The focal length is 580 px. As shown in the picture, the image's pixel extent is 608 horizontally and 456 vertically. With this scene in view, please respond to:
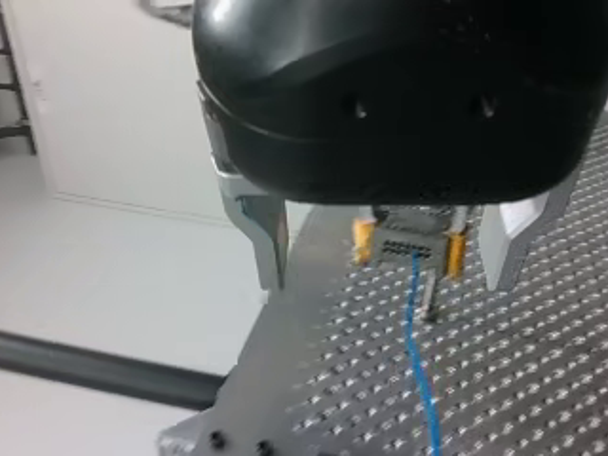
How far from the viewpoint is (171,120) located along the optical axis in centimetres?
158.4

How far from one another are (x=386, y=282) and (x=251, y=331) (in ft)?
0.42

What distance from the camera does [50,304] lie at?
1.45 metres

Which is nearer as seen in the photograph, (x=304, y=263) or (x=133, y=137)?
(x=304, y=263)

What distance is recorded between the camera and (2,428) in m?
1.18

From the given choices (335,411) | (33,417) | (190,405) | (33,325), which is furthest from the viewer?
(33,325)

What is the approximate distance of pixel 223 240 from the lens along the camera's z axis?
1.69 metres

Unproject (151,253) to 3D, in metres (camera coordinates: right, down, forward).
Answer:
(-0.420, 0.071, 1.625)

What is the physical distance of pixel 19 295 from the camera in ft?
4.83

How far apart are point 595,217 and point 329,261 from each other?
0.981ft

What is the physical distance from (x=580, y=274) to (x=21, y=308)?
1.31 meters

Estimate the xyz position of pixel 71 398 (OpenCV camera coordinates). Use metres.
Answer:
(-0.486, 0.357, 1.241)

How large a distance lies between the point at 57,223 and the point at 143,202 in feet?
0.80

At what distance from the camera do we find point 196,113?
5.088ft

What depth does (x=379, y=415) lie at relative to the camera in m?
0.39

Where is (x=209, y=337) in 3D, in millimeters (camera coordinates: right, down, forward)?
(-220, 257, 1370)

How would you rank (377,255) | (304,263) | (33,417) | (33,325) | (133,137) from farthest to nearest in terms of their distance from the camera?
1. (133,137)
2. (33,325)
3. (33,417)
4. (304,263)
5. (377,255)

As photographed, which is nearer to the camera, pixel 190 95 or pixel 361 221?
pixel 361 221

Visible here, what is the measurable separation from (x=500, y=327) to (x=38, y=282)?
4.397 ft

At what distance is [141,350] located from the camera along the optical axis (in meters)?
1.33

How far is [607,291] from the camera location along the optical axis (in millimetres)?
498

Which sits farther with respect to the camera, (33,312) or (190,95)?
(190,95)

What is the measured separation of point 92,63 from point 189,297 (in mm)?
657
